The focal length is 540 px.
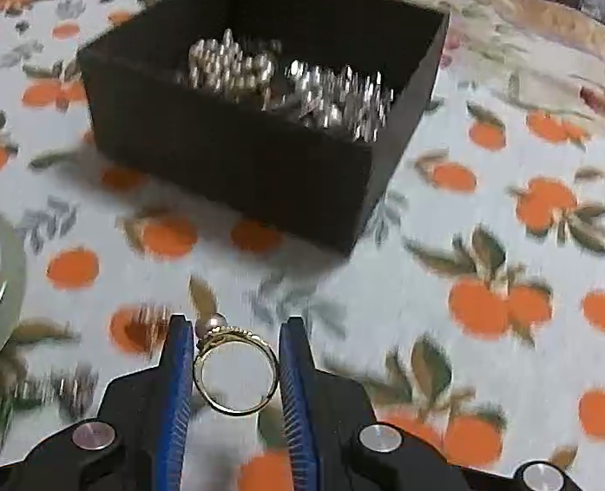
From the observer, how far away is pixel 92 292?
186 mm

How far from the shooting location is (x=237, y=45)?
0.894ft

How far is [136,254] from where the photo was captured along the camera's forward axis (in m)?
0.201

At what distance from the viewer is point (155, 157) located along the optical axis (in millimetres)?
218

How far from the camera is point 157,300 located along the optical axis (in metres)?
0.188

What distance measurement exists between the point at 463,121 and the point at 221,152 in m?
0.147

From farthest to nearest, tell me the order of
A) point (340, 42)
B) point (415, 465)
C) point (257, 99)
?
point (340, 42)
point (257, 99)
point (415, 465)

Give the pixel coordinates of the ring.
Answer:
(233, 371)

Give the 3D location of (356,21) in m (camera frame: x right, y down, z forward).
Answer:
(0.031, -0.117, 0.263)

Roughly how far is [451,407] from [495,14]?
1.189 m

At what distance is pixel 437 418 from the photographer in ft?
0.549

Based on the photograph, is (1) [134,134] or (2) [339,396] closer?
(2) [339,396]

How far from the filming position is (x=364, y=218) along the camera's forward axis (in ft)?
0.668

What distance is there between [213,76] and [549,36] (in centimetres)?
110.8

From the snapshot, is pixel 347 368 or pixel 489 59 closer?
pixel 347 368

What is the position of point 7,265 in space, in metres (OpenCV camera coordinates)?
(-0.080, 0.006, 0.130)

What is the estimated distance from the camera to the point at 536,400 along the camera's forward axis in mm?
173

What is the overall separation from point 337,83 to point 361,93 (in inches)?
0.69
